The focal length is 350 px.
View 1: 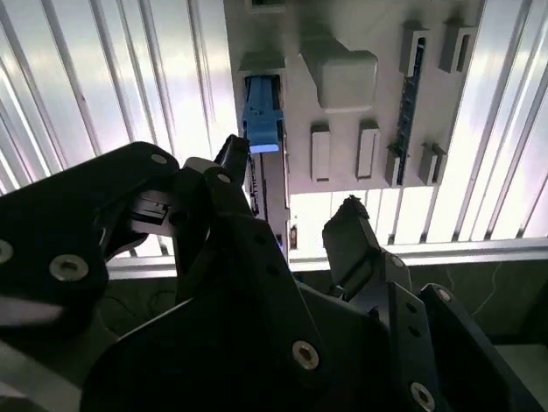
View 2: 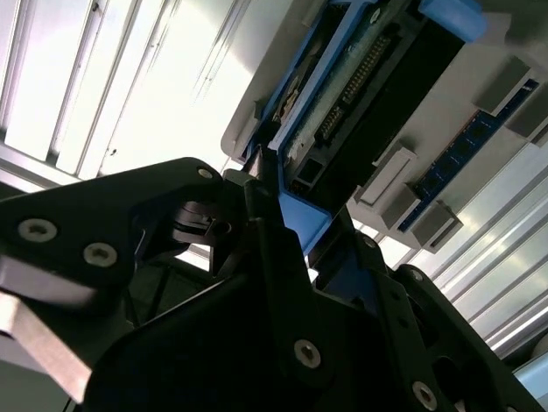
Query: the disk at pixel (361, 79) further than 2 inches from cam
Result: Yes.
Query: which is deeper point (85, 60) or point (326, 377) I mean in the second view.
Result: Point (85, 60).
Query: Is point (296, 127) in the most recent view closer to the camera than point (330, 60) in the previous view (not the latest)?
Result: Yes.
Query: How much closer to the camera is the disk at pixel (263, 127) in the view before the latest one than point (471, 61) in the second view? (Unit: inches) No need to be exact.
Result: 2 inches.
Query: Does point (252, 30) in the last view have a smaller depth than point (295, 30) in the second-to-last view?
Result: Yes.
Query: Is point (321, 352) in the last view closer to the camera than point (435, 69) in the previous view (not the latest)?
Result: Yes.
